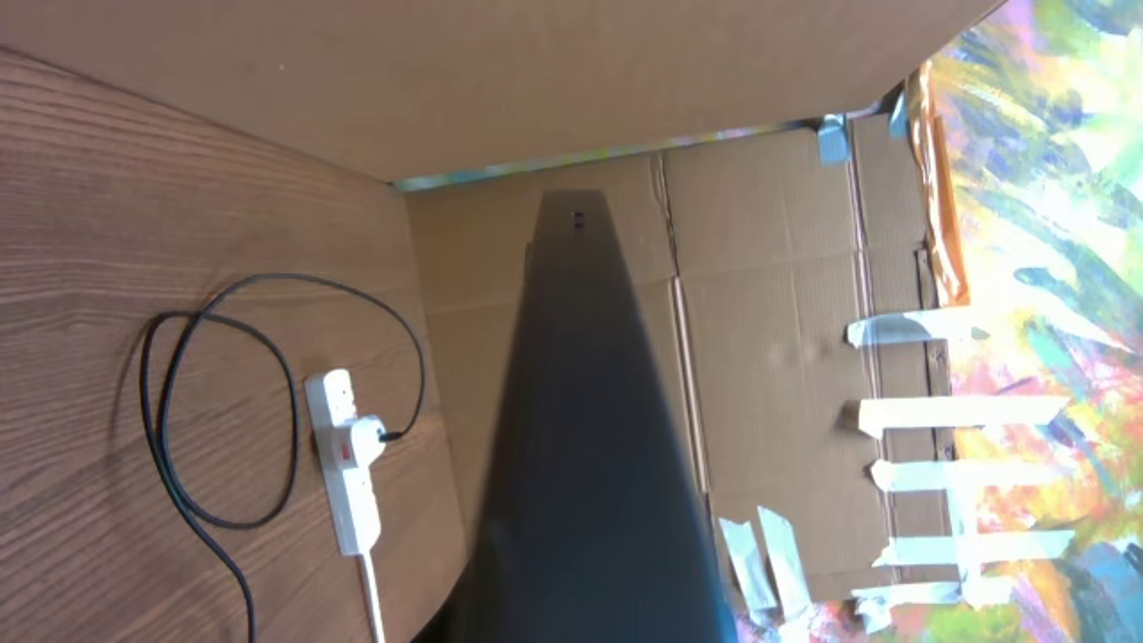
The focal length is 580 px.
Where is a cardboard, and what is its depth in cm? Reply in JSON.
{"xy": [438, 86], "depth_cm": 55.7}
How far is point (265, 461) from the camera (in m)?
0.541
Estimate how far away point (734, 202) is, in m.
0.955
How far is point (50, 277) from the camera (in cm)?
36.4
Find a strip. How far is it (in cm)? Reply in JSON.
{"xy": [970, 409], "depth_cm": 94.2}
